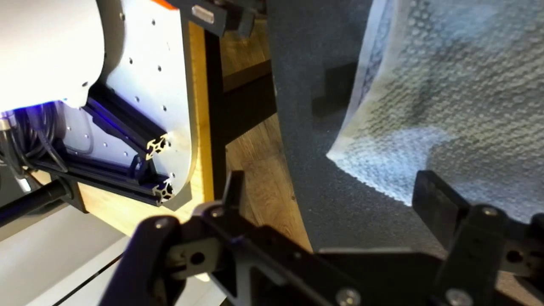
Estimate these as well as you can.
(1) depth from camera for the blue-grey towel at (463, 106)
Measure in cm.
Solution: The camera is 15.6 centimeters from the blue-grey towel at (463, 106).
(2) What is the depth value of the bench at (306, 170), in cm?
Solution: The bench at (306, 170) sits about 23.0 centimeters away.
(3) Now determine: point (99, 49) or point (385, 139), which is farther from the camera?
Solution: I think point (99, 49).
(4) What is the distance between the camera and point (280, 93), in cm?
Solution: Looks like 21.3 centimeters.
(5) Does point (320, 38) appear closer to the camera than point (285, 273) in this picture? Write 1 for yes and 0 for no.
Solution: 0
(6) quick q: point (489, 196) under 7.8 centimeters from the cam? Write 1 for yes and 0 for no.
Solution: 0
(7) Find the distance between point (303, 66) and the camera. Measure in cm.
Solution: Roughly 19.6 centimeters from the viewpoint.
